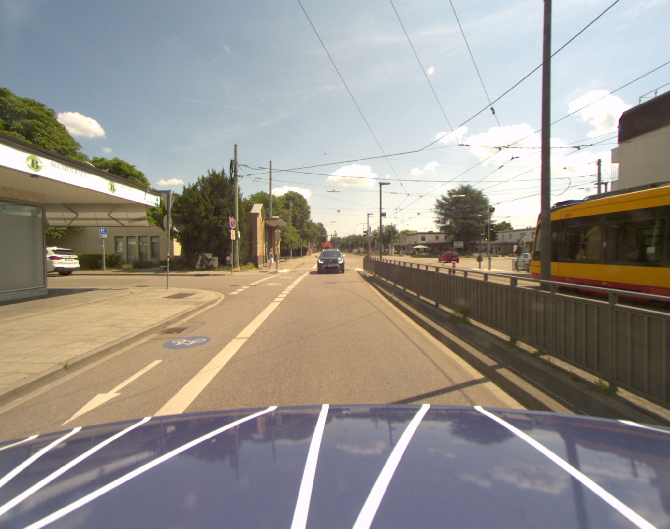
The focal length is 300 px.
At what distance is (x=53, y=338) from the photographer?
209 inches

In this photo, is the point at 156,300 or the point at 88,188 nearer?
the point at 88,188

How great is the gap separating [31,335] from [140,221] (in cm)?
630

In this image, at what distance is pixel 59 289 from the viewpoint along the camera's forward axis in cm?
1138

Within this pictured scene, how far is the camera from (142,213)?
34.9ft

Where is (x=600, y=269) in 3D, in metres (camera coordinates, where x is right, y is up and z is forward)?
(8.32, -0.13, 9.61)

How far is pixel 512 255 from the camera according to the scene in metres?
70.1

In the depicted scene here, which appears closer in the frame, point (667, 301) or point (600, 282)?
point (667, 301)

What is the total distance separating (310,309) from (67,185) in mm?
6706

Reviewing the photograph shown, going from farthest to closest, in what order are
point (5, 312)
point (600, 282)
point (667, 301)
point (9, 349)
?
1. point (600, 282)
2. point (667, 301)
3. point (5, 312)
4. point (9, 349)

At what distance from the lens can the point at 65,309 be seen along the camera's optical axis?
7588mm

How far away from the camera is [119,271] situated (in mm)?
19546

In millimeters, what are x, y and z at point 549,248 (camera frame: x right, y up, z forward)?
(2791, 208, 3962)

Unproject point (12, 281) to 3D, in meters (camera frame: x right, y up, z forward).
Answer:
(-8.65, -0.45, 7.67)

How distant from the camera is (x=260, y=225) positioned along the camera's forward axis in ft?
80.5

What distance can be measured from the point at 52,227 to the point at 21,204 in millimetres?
3397

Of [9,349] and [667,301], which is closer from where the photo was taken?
[9,349]

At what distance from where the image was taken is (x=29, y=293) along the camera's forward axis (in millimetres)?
8173

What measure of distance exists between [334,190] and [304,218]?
1075 inches

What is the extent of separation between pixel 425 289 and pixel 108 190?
9211 millimetres

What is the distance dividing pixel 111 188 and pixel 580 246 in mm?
15333

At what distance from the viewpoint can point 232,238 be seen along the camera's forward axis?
59.4 ft

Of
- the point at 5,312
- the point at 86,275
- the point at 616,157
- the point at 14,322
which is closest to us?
the point at 14,322
